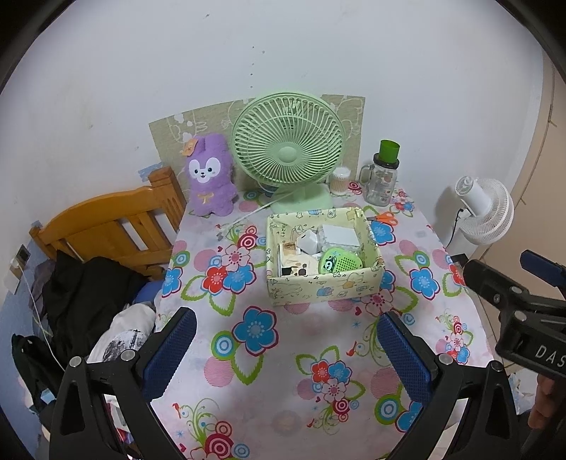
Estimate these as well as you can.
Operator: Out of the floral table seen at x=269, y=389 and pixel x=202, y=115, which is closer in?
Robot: The floral table seen at x=269, y=389.
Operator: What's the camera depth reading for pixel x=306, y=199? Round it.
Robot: 23 inches.
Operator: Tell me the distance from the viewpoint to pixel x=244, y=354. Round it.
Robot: 14 inches.
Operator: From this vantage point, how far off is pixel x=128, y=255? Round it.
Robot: 30 inches.
